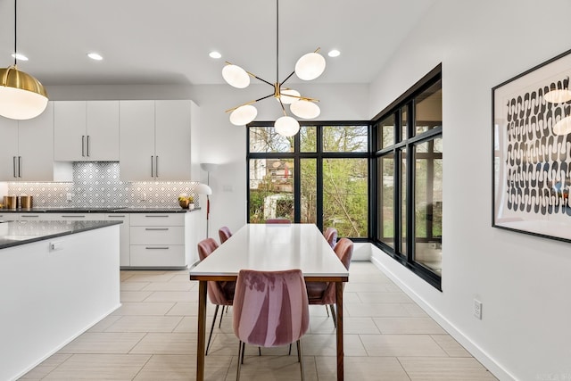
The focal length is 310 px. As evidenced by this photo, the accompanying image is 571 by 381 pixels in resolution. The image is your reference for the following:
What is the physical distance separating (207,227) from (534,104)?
4390 mm

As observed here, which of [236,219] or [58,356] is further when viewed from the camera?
[236,219]

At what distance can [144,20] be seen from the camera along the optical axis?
3094 mm

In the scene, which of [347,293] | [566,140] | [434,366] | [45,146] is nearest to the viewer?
[566,140]

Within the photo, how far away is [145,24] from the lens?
3180mm

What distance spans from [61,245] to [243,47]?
9.23ft

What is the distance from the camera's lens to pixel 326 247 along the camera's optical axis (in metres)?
2.39

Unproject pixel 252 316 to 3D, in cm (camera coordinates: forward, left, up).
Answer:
(160, 17, -66)

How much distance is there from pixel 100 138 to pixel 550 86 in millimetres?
5169

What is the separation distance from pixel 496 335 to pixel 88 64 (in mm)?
5329

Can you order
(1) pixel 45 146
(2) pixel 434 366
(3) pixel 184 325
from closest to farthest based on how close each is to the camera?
(2) pixel 434 366 → (3) pixel 184 325 → (1) pixel 45 146

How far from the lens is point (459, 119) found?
2.48 m

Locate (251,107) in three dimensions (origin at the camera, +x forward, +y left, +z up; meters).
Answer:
(2.58, 0.29, 0.70)

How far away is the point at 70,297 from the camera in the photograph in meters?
2.44

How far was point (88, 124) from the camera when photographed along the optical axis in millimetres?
4629

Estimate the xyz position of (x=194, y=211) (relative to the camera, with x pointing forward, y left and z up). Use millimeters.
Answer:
(4793, 1429, -321)

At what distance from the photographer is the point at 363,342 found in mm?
2445

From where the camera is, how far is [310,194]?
5.23 m

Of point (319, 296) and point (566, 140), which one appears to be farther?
point (319, 296)

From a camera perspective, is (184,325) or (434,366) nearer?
(434,366)

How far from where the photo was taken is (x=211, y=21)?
10.3ft

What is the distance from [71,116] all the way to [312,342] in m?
4.69

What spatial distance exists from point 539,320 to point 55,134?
5901mm
